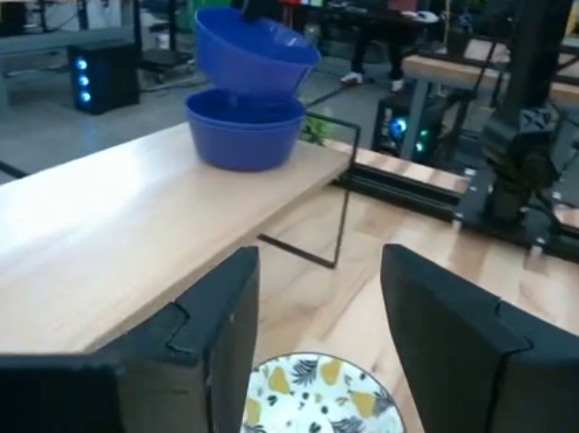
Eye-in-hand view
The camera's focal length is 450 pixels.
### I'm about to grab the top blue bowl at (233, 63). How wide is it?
approximately 10.6 centimeters

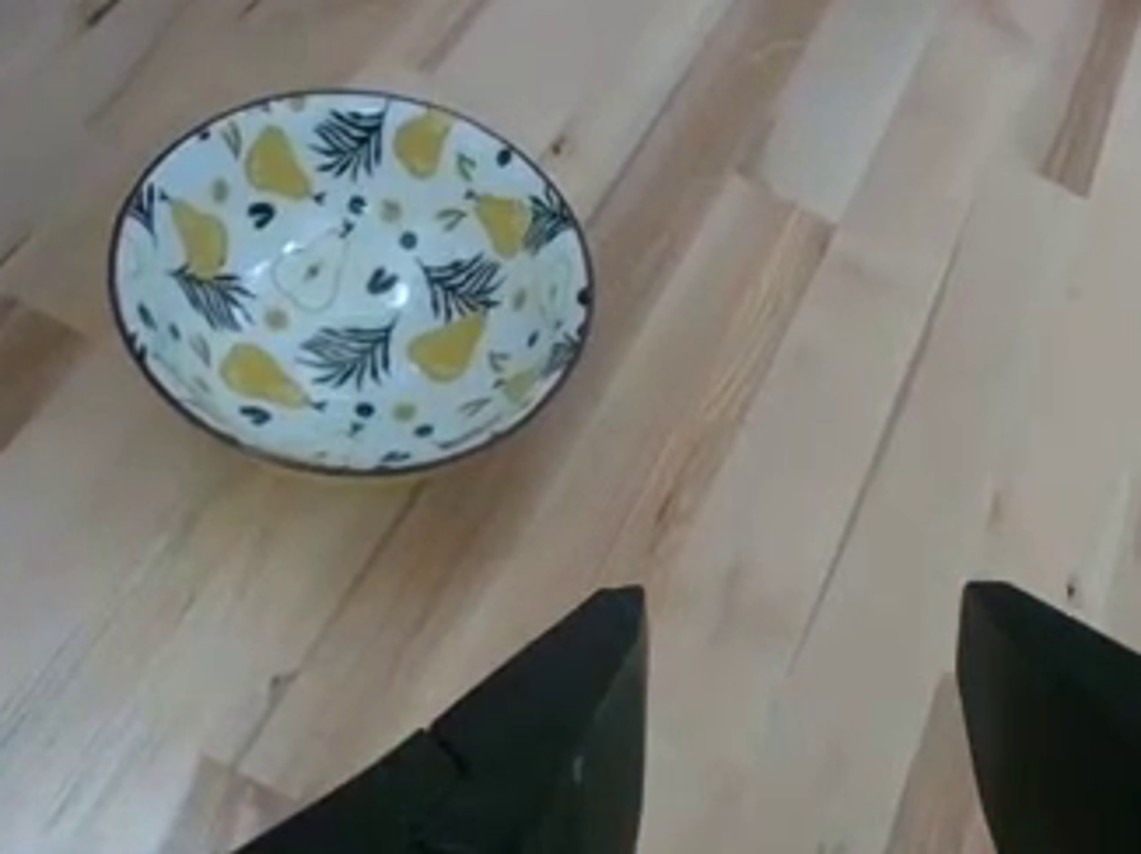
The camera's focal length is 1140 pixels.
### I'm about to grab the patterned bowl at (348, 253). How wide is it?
approximately 11.9 centimeters

